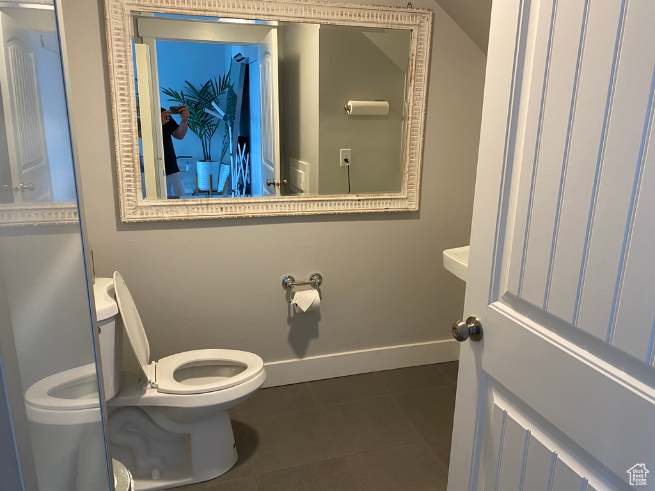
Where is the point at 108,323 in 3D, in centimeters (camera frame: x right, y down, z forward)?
(-77, 27, 168)

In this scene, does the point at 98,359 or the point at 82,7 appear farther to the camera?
the point at 82,7

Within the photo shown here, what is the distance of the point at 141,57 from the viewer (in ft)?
6.54

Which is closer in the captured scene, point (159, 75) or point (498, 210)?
point (498, 210)

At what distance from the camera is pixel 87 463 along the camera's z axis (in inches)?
26.1

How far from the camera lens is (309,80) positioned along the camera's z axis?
7.34ft

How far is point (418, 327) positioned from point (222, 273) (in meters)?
1.19

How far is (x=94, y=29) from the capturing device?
1.93 m

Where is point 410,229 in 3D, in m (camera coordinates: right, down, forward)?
(0.45, -0.09, 2.60)

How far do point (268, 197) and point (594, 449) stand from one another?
1758mm

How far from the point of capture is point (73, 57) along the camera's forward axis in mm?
1938

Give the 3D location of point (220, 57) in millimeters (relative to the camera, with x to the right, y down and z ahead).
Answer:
(-468, -829, 2094)

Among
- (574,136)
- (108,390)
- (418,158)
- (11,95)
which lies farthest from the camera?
(418,158)

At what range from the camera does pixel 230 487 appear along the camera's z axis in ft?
6.18

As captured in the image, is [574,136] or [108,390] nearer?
[574,136]

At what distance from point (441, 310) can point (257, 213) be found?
125 centimetres

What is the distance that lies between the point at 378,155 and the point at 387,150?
0.05 metres

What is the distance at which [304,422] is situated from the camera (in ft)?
7.49

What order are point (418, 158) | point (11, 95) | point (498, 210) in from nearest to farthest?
point (11, 95)
point (498, 210)
point (418, 158)

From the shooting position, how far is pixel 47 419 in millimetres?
441

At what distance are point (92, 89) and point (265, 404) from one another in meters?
1.66

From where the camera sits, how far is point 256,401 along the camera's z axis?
2.45m

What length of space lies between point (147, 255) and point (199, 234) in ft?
0.83
